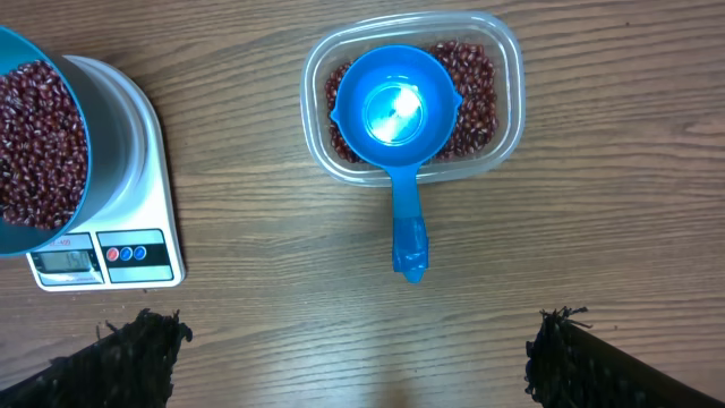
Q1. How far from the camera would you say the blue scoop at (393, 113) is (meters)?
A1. 0.300

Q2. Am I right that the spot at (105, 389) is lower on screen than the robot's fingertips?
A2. yes

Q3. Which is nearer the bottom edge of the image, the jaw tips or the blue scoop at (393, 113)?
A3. the jaw tips

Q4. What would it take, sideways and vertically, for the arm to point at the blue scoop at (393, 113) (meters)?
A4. right 0.026 and up 0.012

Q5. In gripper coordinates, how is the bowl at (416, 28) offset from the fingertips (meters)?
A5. right 0.039, up 0.075 and forward 0.218

